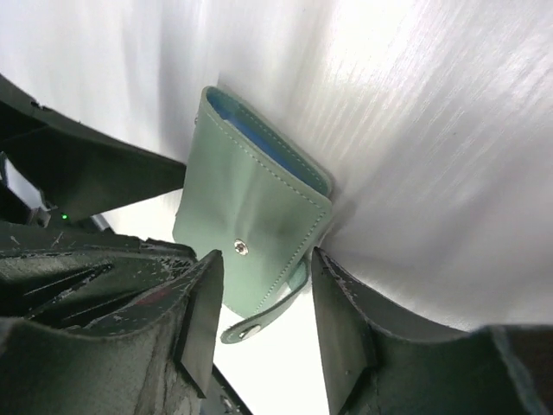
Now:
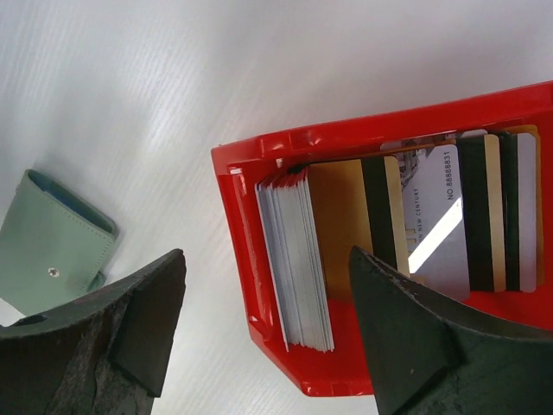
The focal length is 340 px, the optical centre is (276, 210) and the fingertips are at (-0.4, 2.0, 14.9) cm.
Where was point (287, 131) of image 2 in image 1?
out of view
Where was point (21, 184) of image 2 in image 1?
[199, 110]
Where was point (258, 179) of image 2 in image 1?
out of view
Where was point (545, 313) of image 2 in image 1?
out of view
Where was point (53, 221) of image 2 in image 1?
[239, 169]
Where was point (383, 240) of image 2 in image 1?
out of view
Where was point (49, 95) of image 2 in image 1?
out of view
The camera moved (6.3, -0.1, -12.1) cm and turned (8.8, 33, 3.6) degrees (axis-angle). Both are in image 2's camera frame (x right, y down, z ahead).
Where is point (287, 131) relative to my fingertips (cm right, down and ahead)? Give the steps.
Same point in image 1: out of view, so can't triangulate
Depth ≈ 13.0 cm
Right of the camera = (x - centre x) × depth / focal length = (287 - 276) × 13.0 / 340 = 0.4 cm
Down from the camera = (y - centre y) × depth / focal length = (131 - 210) × 13.0 / 340 = -3.0 cm
Offset = (right, down, depth) - fingertips = (0.4, -3.0, 13.0) - (-0.4, 2.0, 14.9) = (0.8, -5.0, -1.9) cm
Between the fingers? no
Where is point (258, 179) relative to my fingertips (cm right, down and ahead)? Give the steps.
Same point in image 1: out of view, so can't triangulate
Depth ≈ 17.2 cm
Right of the camera = (x - centre x) × depth / focal length = (258 - 276) × 17.2 / 340 = -0.9 cm
Down from the camera = (y - centre y) × depth / focal length = (179 - 210) × 17.2 / 340 = -1.6 cm
Offset = (right, down, depth) - fingertips = (-0.9, -1.6, 17.2) - (-0.4, 2.0, 14.9) = (-0.5, -3.6, 2.3) cm
Between the fingers? no
